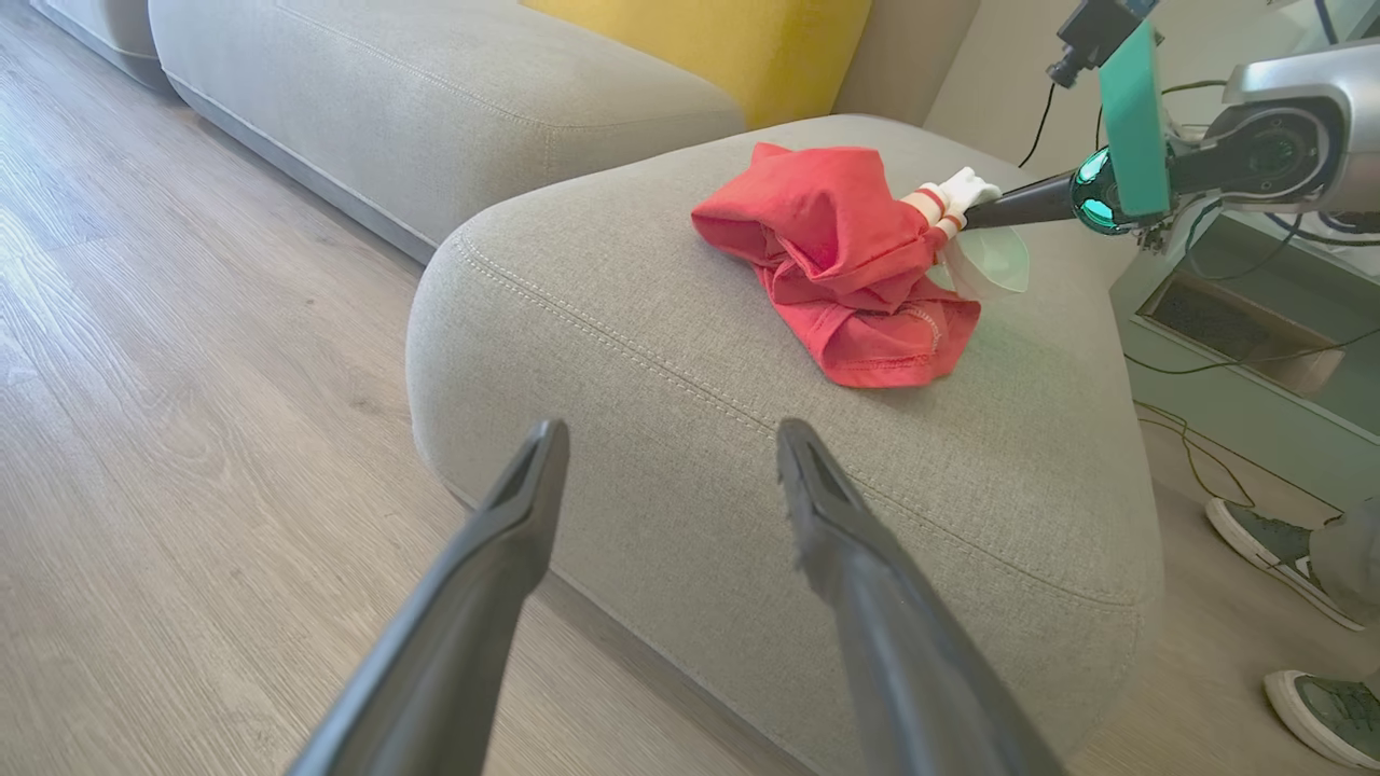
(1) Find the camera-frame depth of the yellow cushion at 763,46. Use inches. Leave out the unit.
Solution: 36.7
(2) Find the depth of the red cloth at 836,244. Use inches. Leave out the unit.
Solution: 11.3
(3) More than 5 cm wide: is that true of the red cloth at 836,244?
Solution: yes
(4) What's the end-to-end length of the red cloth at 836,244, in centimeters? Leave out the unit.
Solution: 18.6
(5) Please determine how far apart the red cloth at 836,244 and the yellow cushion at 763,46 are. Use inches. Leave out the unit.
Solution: 32.5
